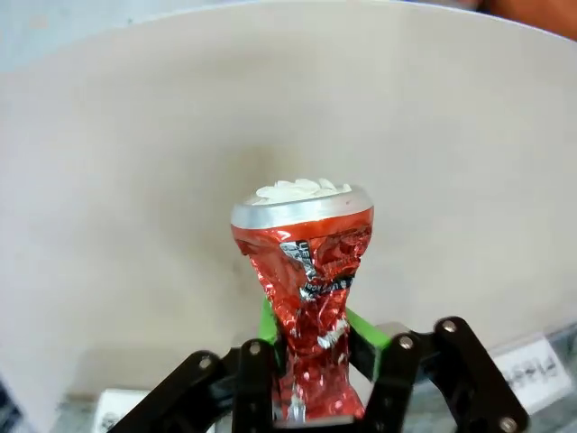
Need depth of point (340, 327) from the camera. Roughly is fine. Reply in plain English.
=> About 0.12m.
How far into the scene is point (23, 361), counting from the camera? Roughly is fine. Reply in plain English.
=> Looks like 0.23m.
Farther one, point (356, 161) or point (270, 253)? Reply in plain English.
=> Point (356, 161) lies farther out.
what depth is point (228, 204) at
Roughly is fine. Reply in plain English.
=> About 0.20m from the camera.
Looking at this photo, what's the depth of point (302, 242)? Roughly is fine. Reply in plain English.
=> Roughly 0.11m.
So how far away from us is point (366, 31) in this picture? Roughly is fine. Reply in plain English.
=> Somewhere near 0.18m.
